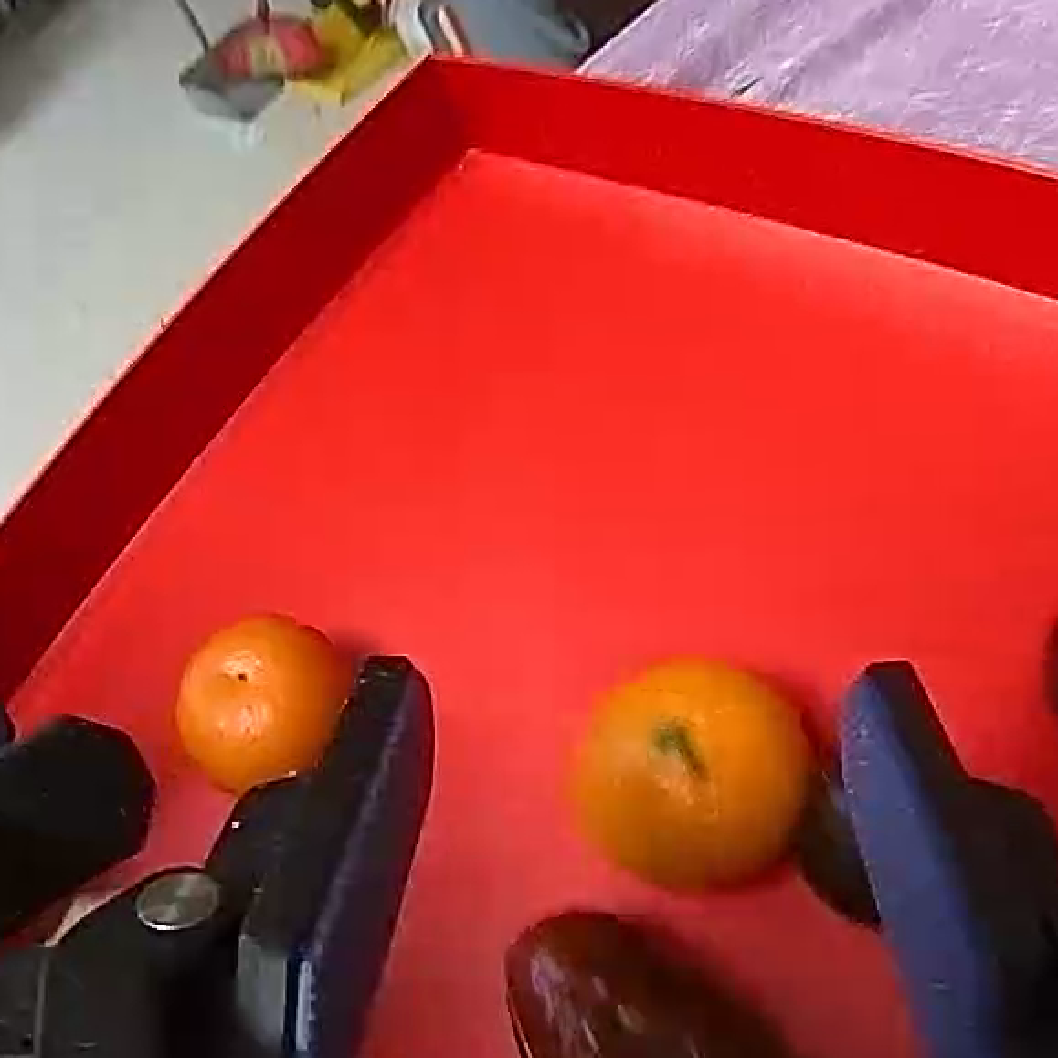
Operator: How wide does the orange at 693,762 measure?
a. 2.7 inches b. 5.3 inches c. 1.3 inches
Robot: c
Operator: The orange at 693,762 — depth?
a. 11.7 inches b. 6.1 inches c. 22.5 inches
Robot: b
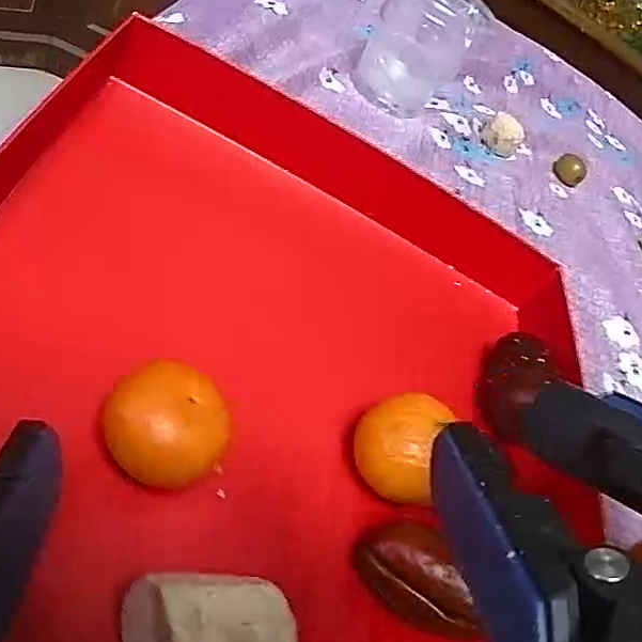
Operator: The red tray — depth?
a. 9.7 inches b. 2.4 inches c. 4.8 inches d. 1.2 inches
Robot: a
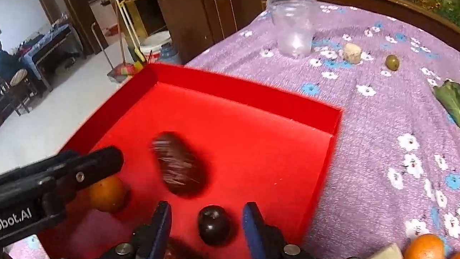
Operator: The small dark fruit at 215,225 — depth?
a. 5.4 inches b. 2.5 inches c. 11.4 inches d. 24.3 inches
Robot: a
